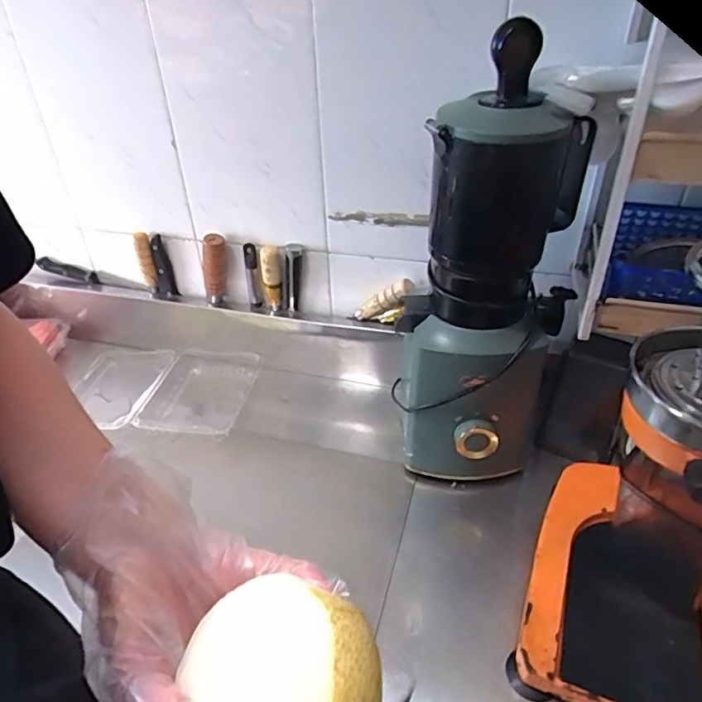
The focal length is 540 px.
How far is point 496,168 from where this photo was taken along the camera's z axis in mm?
449

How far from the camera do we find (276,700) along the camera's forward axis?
0.217 meters

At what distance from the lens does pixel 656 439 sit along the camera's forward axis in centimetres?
38.3

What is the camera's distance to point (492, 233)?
1.618ft

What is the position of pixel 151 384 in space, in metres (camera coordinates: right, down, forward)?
(-0.302, 0.051, 0.816)

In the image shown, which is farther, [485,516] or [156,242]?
[156,242]

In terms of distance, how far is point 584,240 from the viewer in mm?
609

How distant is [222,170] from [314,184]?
0.428 ft

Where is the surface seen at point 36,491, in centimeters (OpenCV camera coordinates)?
(-18.0, 8.0, 30.9)

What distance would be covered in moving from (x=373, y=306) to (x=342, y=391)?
137 millimetres

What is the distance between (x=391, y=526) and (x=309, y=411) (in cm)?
24.9

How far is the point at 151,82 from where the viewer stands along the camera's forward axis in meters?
0.686

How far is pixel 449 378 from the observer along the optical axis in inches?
21.95

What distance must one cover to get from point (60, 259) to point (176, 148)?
306 mm

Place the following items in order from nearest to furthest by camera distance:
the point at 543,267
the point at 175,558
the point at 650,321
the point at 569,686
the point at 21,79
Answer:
the point at 175,558, the point at 569,686, the point at 650,321, the point at 543,267, the point at 21,79

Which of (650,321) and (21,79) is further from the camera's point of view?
(21,79)

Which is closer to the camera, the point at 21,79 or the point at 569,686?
the point at 569,686

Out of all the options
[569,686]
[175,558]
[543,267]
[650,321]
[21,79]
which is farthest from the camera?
[21,79]

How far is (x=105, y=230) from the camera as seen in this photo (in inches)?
32.21

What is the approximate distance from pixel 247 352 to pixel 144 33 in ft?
1.421

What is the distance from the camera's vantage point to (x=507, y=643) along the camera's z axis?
0.488 metres

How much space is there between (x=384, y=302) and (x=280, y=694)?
551mm

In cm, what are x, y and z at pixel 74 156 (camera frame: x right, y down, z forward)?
(-39.5, -27.8, 77.0)
